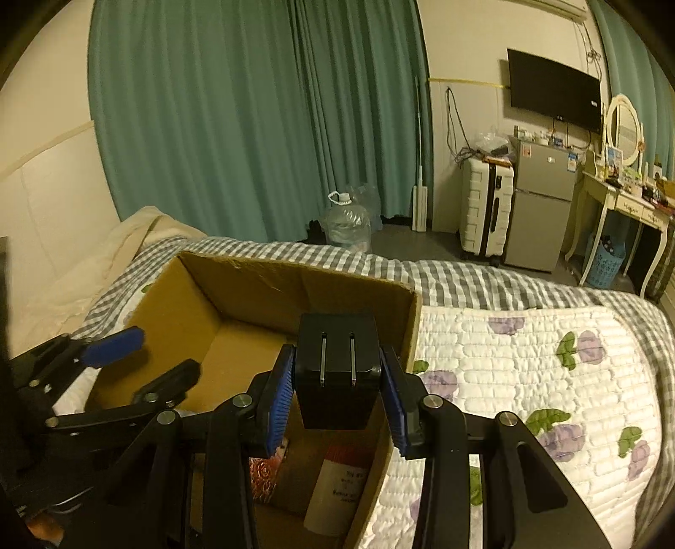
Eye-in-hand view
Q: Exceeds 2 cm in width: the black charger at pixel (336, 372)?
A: yes
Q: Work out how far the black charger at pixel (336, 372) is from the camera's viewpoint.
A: Somewhere near 10.0 cm.
